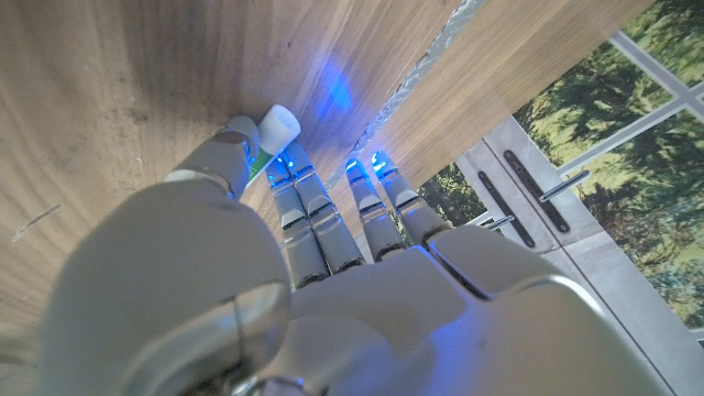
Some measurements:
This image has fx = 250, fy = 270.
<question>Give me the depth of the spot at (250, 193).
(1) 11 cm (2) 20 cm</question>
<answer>(2)</answer>
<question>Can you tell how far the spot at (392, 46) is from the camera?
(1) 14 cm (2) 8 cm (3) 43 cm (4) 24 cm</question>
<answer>(1)</answer>
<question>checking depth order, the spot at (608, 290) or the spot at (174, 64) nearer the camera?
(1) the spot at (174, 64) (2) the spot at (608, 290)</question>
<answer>(1)</answer>
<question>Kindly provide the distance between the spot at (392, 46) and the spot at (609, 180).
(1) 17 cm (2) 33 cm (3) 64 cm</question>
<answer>(2)</answer>
